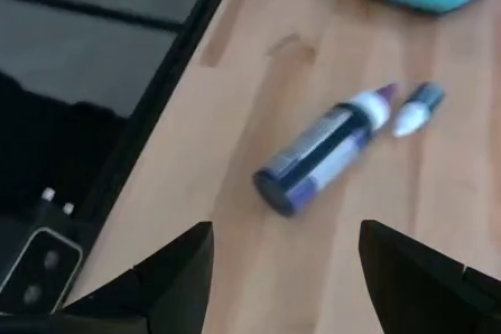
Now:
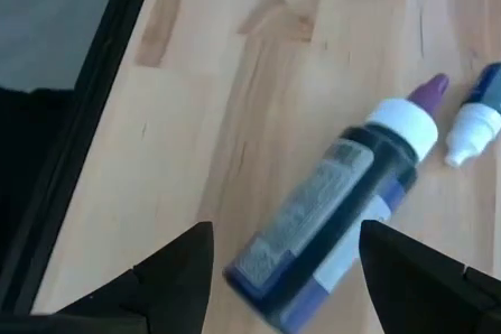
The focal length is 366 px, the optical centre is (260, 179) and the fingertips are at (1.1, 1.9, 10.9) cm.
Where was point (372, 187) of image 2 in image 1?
[350, 132]
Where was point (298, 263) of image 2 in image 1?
[302, 164]
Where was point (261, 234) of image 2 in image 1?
[281, 151]
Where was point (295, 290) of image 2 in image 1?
[299, 178]
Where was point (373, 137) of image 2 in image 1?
[352, 106]
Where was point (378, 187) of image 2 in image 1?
[353, 133]
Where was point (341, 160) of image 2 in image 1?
[331, 116]
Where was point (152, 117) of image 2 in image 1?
[208, 96]
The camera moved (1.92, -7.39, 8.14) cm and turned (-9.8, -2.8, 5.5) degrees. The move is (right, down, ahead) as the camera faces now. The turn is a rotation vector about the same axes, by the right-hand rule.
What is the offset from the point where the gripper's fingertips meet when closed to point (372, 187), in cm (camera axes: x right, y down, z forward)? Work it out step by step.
Same point in image 1: (350, 132)
Lens distortion: small
With the camera's turn undone = (350, 132) rotated by (9.8, 2.8, -5.5) degrees = (365, 55)
Disparity in y = 55 - 187 = -132 px
Pixels from centre = 55 - 179 = -124 px
Depth = (focal length * move down - pixels from centre * move ahead) / disparity = (366 * (-7.39) - (-124) * 8.14) / (-132) = (-2704.74 - (-1009.36)) / (-132) = -1695.38 / (-132) = 12.8 cm
Right of the camera = (x - centre x) * depth / focal length = (372 - 260) * 12.8 / 366 = 3.9 cm
Down from the camera = (y - centre y) * depth / focal length = (187 - 179) * 12.8 / 366 = 0.3 cm
From the fingertips = (right, down, depth) - fingertips = (3.9, 0.3, 12.8) - (1.1, 1.9, 10.9) = (2.8, -1.6, 1.9) cm
Is that point where the fingertips would close? no
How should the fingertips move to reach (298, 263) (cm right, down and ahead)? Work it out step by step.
Same point in image 1: (302, 164)
Lens distortion: small
With the camera's turn undone = (302, 164) rotated by (9.8, 2.8, -5.5) degrees = (317, 95)
Disparity in y = 95 - 263 = -168 px
Pixels from centre = 95 - 179 = -84 px
Depth = (focal length * move down - pixels from centre * move ahead) / disparity = (366 * (-7.39) - (-84) * 8.14) / (-168) = (-2704.74 - (-683.76)) / (-168) = -2020.98 / (-168) = 12.0 cm
Right of the camera = (x - centre x) * depth / focal length = (298 - 260) * 12.0 / 366 = 1.2 cm
Down from the camera = (y - centre y) * depth / focal length = (263 - 179) * 12.0 / 366 = 2.8 cm
From the fingertips = (right, down, depth) - fingertips = (1.2, 2.8, 12.0) - (1.1, 1.9, 10.9) = (0.1, 0.9, 1.1) cm
Is that point where the fingertips would close? maybe
